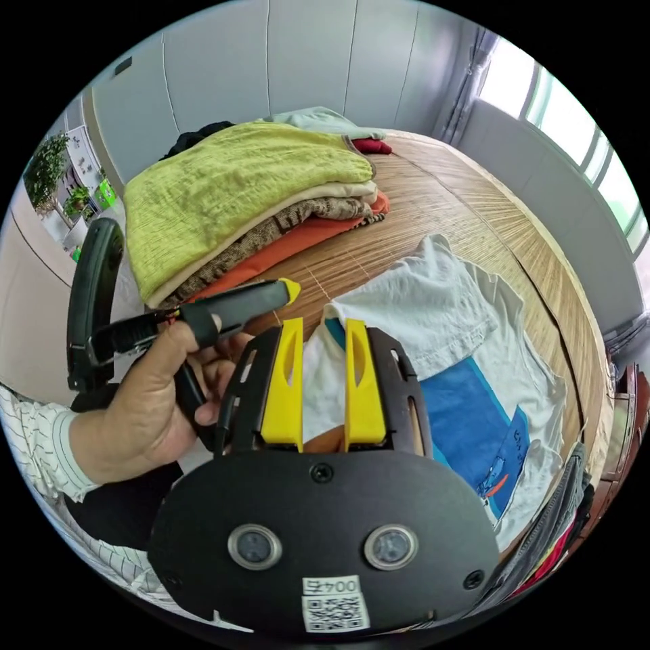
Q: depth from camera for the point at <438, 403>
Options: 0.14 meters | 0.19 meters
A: 0.19 meters
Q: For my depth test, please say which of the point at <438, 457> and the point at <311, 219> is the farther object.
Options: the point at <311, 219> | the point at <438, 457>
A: the point at <311, 219>
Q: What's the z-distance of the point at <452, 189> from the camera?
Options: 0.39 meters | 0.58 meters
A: 0.39 meters
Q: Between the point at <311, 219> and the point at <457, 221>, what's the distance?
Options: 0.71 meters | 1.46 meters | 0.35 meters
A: 0.35 meters
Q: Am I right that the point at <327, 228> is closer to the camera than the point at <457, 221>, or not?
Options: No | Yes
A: Yes
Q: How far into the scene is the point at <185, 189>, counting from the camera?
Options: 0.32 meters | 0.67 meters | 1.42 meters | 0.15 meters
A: 0.15 meters
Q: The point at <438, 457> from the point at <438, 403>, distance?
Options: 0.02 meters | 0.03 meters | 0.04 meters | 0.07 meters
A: 0.07 meters
